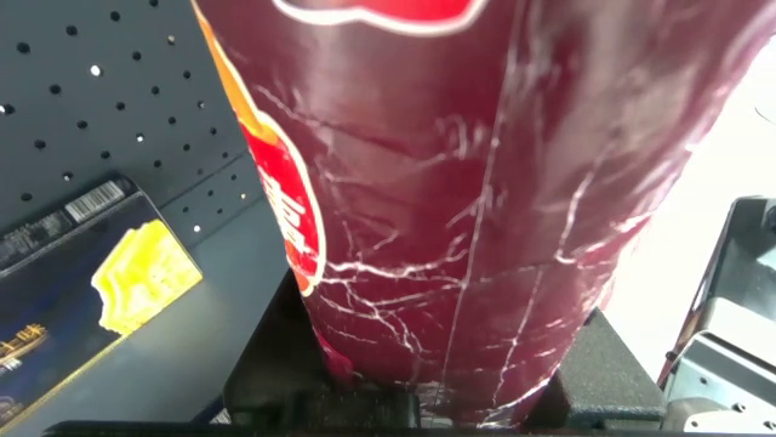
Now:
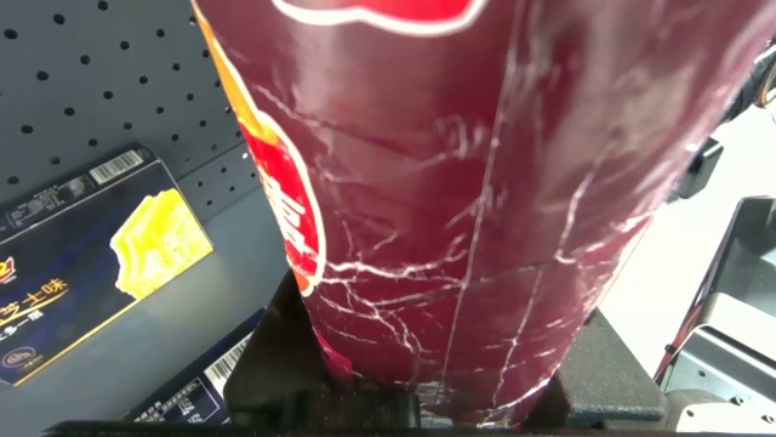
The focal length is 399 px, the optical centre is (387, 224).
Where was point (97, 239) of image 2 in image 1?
[77, 279]
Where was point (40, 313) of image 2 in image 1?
[17, 361]
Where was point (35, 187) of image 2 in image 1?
[6, 227]
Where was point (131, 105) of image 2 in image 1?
[108, 133]
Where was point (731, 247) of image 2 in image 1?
[727, 249]
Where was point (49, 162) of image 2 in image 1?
[19, 198]
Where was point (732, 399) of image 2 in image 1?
[734, 407]
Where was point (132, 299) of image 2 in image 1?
[118, 336]
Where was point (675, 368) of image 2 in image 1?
[677, 376]
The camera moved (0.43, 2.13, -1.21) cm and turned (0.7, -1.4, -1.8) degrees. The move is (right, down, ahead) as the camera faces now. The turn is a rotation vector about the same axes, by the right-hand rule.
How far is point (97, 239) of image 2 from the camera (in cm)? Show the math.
Match in image 1: (77, 279)
Lens distortion: small
Without the rotation = (77, 279) rotated by (-0.7, 1.4, 1.8) degrees = (90, 273)
Parallax in y = 273 - 239 = 34 px
Pixels from centre = 273 - 224 = 49 px
Depth = (focal length × move down - pixels from centre × move ahead) / parallax = (399 × 2.13 - 49 × (-1.21)) / 34 = (849.87 - (-59.29)) / 34 = 909.16 / 34 = 26.7 cm
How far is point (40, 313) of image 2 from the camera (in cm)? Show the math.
Match in image 1: (17, 361)
Lens distortion: small
Without the rotation = (17, 361) rotated by (-0.7, 1.4, 1.8) degrees = (29, 352)
Parallax in y = 352 - 313 = 39 px
Pixels from centre = 352 - 224 = 128 px
Depth = (focal length × move down - pixels from centre × move ahead) / parallax = (399 × 2.13 - 128 × (-1.21)) / 39 = (849.87 - (-154.88)) / 39 = 1004.75 / 39 = 25.8 cm
